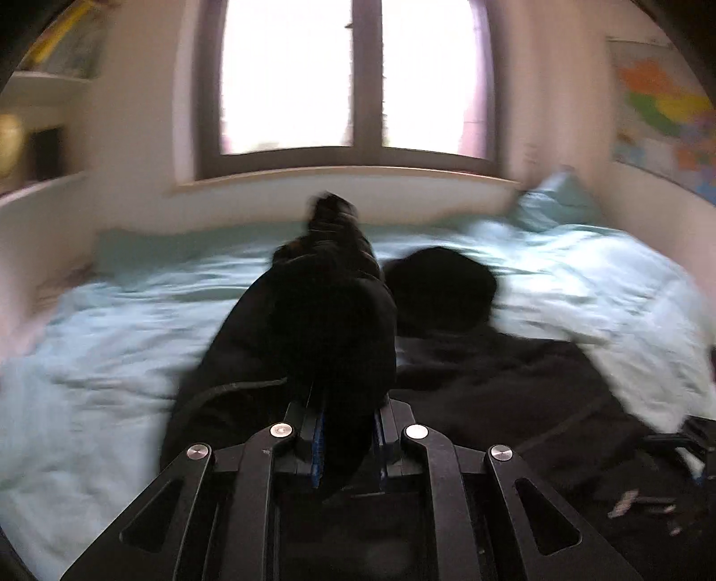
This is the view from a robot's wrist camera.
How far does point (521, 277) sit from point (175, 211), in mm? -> Approx. 1018 mm
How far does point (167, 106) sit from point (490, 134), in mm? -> Approx. 1152 mm
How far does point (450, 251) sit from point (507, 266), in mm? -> Approx. 327 mm
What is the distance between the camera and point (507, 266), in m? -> Approx. 0.683 m
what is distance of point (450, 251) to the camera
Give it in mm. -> Approx. 477 mm
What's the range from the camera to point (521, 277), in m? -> Approx. 0.633 m
